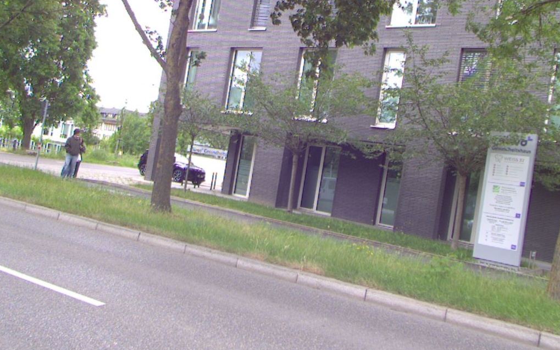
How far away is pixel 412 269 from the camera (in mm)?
8910

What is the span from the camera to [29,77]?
3205 centimetres

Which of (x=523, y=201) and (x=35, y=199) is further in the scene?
(x=523, y=201)

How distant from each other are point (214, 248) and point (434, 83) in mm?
9380

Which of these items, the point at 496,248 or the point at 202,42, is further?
the point at 202,42

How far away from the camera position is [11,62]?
31945mm

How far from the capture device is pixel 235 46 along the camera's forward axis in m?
23.0

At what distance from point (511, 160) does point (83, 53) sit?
2758 cm

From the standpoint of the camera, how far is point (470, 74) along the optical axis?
17943 mm

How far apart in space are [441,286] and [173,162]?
656 centimetres

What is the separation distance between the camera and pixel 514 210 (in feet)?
41.7

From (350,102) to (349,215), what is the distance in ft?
19.7

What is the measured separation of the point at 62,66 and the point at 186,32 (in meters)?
24.7

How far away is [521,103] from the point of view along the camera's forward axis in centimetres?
1458

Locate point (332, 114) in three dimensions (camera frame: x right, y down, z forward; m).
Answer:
(1.62, -1.82, 17.07)

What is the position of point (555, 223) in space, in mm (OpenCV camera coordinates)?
(8487, 1454, 17198)

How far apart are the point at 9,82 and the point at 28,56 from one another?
7.01 feet

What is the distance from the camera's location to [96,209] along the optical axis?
423 inches

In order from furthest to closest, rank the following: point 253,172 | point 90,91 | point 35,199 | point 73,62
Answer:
1. point 90,91
2. point 73,62
3. point 253,172
4. point 35,199

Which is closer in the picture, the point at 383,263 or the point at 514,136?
the point at 383,263

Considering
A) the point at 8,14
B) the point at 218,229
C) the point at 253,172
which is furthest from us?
the point at 253,172

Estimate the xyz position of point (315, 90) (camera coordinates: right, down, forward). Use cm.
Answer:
(119, -279, 1861)

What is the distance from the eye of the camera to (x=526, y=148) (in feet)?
41.6
